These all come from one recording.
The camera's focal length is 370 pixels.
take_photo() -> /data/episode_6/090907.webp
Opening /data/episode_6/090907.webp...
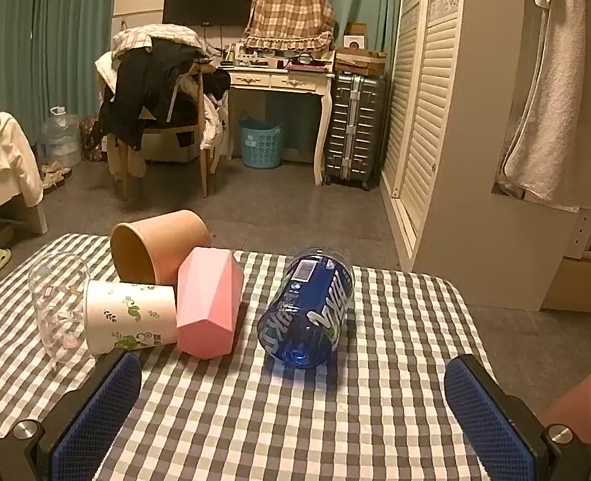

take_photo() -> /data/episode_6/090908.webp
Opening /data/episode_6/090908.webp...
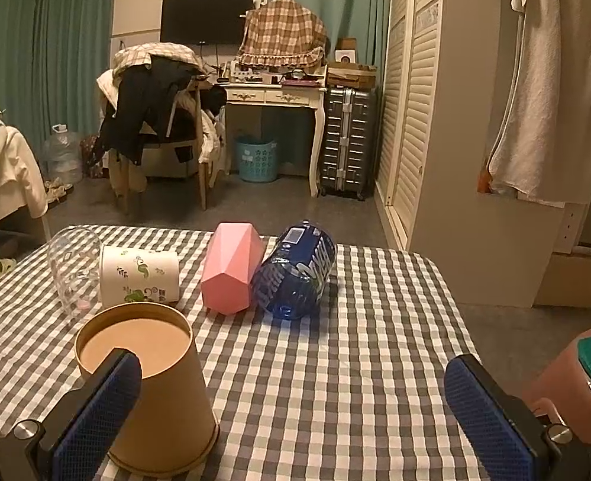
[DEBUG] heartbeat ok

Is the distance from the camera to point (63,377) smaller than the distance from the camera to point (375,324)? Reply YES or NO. YES
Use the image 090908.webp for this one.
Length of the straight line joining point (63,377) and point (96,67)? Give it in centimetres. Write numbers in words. Three hundred thirty-five centimetres
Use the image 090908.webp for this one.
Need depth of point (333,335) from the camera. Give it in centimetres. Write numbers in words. Thirty-four centimetres
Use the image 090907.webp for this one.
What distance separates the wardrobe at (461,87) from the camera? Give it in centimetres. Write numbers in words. Ninety-four centimetres
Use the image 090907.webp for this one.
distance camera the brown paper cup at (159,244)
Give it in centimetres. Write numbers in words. Thirty-four centimetres
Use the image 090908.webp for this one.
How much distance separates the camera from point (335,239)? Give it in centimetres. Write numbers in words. One hundred eighty-one centimetres
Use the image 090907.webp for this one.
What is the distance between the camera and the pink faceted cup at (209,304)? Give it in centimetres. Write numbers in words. Thirty centimetres
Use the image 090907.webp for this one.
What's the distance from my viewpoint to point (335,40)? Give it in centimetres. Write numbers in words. Two hundred twenty-three centimetres
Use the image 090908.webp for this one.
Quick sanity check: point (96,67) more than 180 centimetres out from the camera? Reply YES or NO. YES
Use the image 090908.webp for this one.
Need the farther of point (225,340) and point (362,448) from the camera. Point (225,340)
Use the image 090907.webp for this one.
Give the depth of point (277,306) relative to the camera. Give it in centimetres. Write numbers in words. Thirty centimetres
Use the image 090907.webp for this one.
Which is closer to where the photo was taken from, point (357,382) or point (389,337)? Point (357,382)
